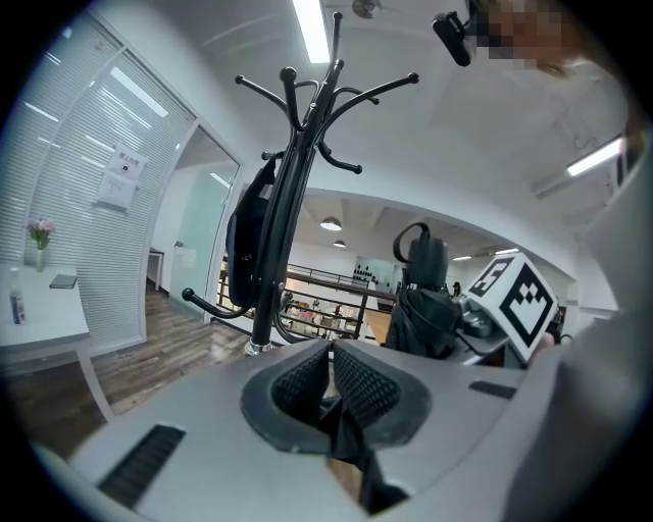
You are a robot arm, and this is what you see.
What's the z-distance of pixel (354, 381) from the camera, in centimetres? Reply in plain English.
The z-distance from the camera to pixel (354, 381) is 7.7 cm.

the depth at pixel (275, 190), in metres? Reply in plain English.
Pixel (275, 190) is at a depth of 0.236 m.

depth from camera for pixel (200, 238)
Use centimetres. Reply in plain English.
In camera coordinates, pixel (200, 238) has a depth of 165.7 cm.

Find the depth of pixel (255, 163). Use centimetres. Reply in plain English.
Relative to the camera, pixel (255, 163) sits at a depth of 201.0 cm.

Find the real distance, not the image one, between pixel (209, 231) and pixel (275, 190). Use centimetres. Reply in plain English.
From pixel (209, 231) to pixel (275, 190) it is 213.8 cm.

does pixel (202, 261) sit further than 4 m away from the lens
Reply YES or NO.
NO.

